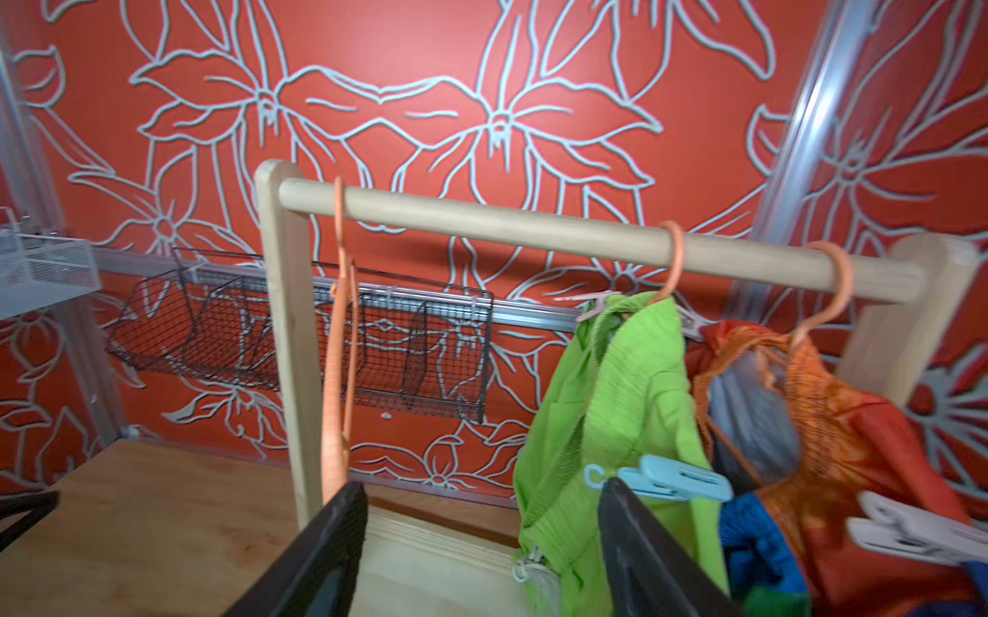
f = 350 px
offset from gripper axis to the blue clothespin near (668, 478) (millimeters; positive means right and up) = (96, -71)
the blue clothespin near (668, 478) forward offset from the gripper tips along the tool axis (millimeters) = 62
